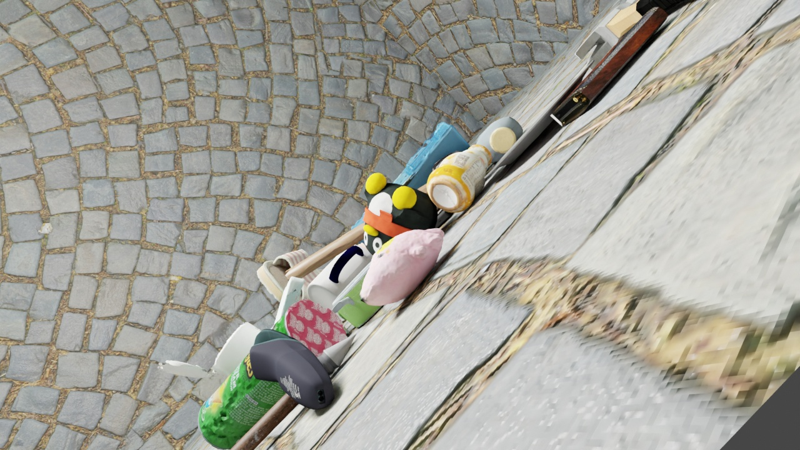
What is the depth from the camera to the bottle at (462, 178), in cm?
73.0
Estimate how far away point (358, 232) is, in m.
0.81
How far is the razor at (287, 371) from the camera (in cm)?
48.9
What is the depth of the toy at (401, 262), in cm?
54.4
